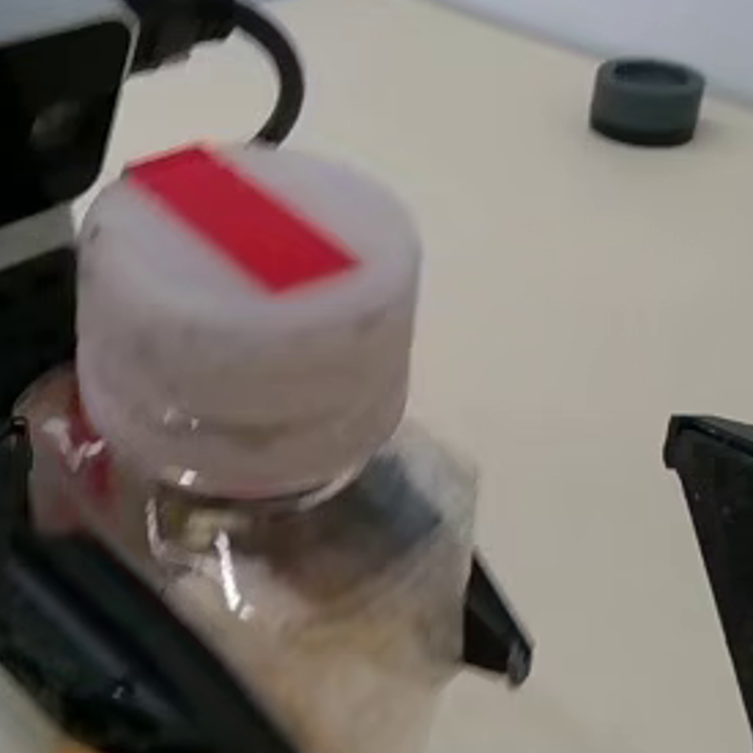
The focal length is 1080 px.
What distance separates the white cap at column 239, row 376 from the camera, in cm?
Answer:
10.8 centimeters
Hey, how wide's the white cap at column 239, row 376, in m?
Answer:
0.036 meters
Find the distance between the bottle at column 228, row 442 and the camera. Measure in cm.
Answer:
11.3 centimeters
